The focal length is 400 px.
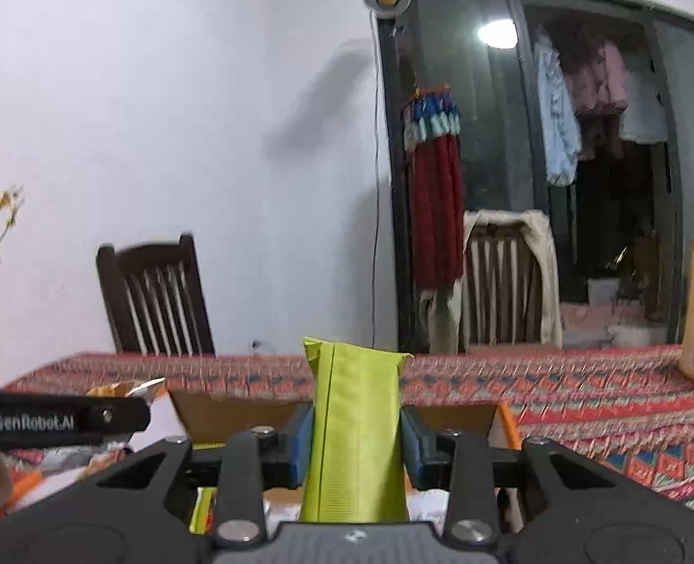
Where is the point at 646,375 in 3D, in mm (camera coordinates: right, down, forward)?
(420, 120, 431)

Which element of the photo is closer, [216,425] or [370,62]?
[216,425]

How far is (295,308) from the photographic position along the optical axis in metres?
1.91

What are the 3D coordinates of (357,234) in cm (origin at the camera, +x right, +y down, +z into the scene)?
(4.7, -22.0, 185.8)

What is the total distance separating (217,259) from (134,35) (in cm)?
84.5

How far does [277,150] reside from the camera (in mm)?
1838

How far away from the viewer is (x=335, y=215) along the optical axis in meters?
1.85

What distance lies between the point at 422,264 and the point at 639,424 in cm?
116.0

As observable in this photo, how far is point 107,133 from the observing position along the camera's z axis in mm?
829

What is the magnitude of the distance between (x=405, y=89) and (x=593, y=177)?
85.11 inches

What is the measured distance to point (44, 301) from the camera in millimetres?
649

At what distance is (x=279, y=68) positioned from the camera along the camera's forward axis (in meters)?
1.78

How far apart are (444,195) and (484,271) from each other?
338 millimetres

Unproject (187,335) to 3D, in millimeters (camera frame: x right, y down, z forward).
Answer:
(-481, 153, 1123)

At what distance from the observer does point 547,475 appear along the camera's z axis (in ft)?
0.22

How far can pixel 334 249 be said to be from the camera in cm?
187.3

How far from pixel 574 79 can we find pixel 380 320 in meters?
2.19

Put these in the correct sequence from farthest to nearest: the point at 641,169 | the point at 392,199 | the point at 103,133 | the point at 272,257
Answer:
1. the point at 641,169
2. the point at 272,257
3. the point at 392,199
4. the point at 103,133

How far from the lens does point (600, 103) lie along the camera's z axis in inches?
81.95

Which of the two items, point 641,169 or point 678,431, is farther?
point 641,169

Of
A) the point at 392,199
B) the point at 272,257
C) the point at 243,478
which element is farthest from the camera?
the point at 272,257

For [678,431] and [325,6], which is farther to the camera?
[325,6]

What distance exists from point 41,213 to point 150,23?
27.94 inches
